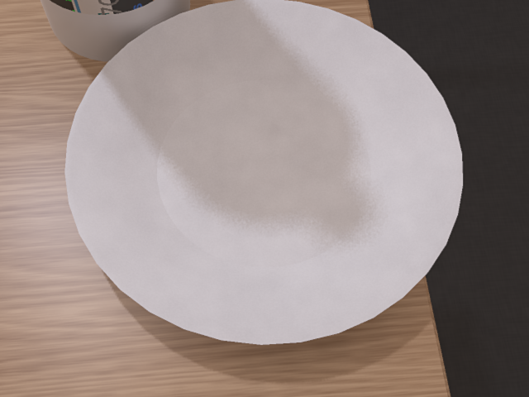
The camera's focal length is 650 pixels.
**Under 50 cm from the camera, the surface at (156,59)?
A. No
B. Yes**
B. Yes

**Work out how far the surface at (415,324) is from the camera's viewpoint.
A. 31.7 cm
B. 48.8 cm**
A. 31.7 cm

**How far back from the lens is the plate at (264,171)?
A. 71.6 cm
B. 50.0 cm
C. 102.7 cm
D. 34.9 cm**
D. 34.9 cm

**Looking at this photo, what's the depth of the surface at (142,322)?
A. 17.7 cm
B. 55.9 cm
C. 31.4 cm
D. 9.9 cm**
C. 31.4 cm

**I need to know if the surface at (394,340) is closer than 20 cm to the camera.
A. No
B. Yes**
A. No

**farther from camera: the surface at (223,315) than the surface at (333,74)?
A. Yes
B. No**
B. No

**How far is the plate at (264,171) to the surface at (156,59)?
A. 32.2 cm
B. 16.9 cm
C. 8.9 cm
D. 61.2 cm**
C. 8.9 cm

**In the actual world, the surface at (142,322) is how far from the surface at (415,324)?
A. 29.0 cm
B. 13.4 cm
C. 42.8 cm
D. 19.7 cm**
B. 13.4 cm

